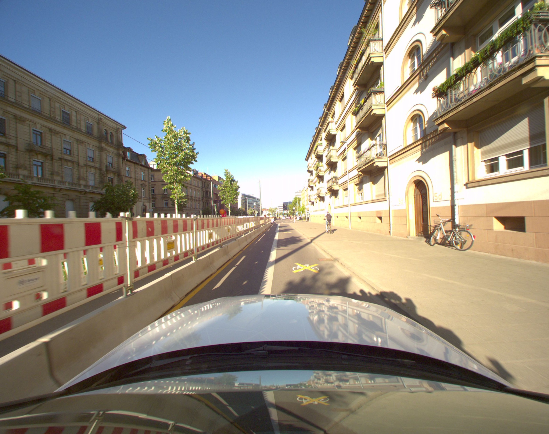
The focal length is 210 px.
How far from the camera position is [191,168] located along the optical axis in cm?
1006

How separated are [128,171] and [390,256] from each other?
155 feet

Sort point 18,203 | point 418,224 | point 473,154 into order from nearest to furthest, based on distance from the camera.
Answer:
point 473,154
point 418,224
point 18,203

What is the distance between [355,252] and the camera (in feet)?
25.8

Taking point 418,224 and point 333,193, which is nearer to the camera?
point 418,224

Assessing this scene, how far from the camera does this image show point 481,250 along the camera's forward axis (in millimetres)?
6757

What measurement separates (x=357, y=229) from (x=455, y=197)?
10290 millimetres

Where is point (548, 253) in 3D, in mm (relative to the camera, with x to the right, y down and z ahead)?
(6653, 912, 5052)

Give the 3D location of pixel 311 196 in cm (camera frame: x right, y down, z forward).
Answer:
(720, -419, 4476)

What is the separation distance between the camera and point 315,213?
134 feet

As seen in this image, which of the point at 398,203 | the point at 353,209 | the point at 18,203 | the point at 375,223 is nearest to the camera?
the point at 398,203

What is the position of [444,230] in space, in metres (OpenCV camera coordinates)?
(6.74, 0.58, 8.33)

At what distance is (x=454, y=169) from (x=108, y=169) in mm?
44719

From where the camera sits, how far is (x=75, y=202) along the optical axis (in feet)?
95.1

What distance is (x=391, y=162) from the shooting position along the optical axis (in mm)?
12117

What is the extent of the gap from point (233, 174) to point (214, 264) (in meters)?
14.9

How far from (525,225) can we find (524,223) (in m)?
0.06

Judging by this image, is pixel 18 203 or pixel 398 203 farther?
pixel 18 203

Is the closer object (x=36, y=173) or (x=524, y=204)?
(x=524, y=204)

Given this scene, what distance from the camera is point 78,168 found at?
2964 centimetres

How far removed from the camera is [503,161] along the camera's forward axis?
6.26m

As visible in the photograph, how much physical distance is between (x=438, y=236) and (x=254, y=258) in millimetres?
7121

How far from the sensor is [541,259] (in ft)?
17.1
